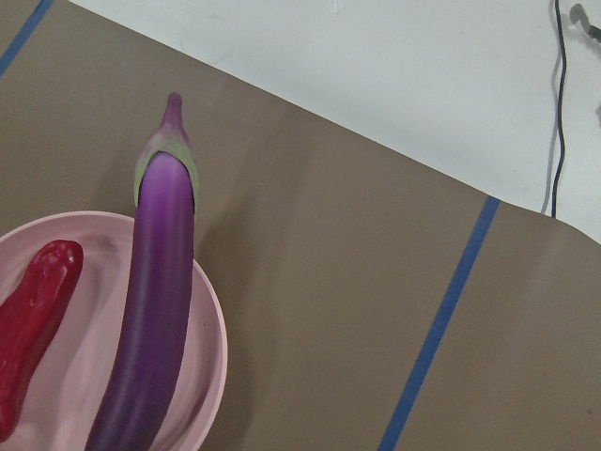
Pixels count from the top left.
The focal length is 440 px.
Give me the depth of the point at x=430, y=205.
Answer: 13 in
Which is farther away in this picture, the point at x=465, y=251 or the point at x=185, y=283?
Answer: the point at x=465, y=251
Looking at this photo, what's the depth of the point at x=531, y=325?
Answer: 12 in
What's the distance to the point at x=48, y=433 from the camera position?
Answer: 12 in
